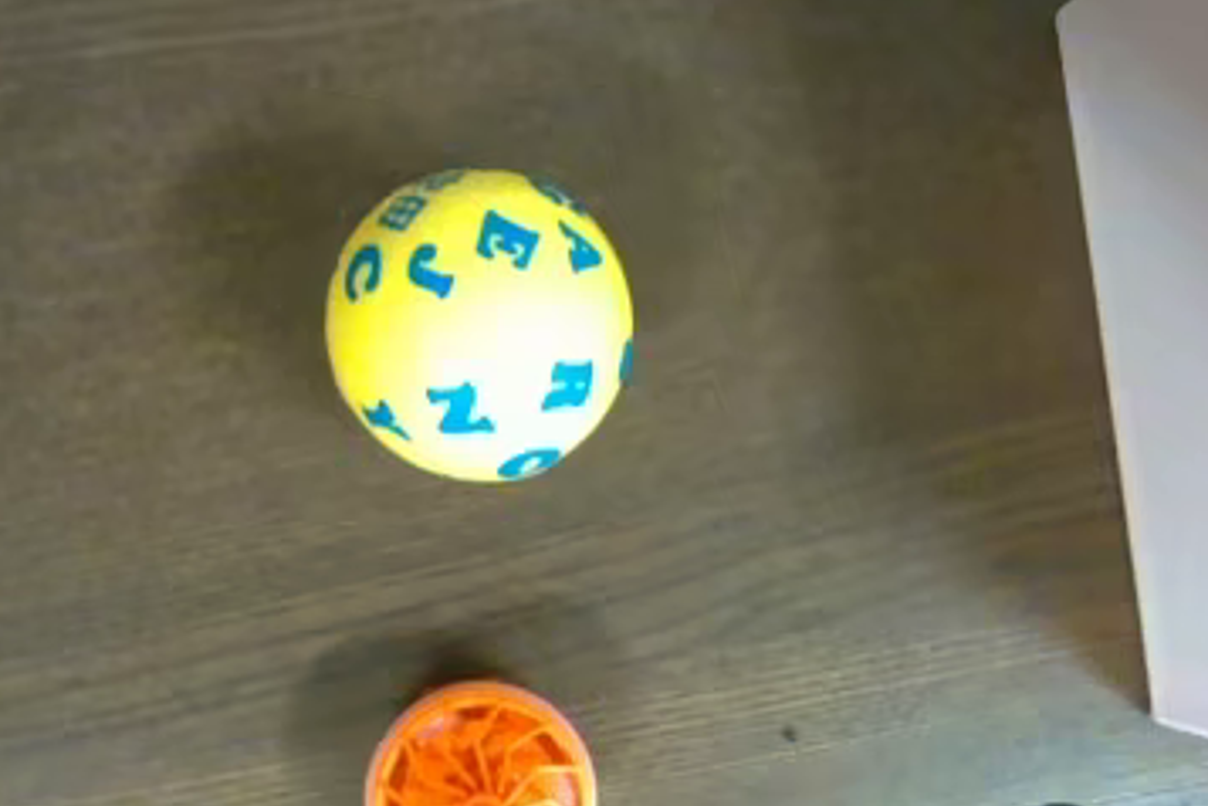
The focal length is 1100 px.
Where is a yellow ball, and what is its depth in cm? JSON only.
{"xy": [478, 306], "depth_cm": 21.0}
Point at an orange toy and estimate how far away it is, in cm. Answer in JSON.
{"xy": [478, 797], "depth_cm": 24.0}
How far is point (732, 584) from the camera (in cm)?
27.4
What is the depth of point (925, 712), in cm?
27.5
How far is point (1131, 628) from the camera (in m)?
0.28
